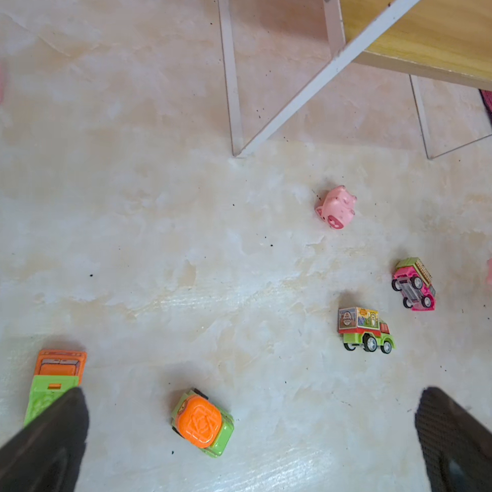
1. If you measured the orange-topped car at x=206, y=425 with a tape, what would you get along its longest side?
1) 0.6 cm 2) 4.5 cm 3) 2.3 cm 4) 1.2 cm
2
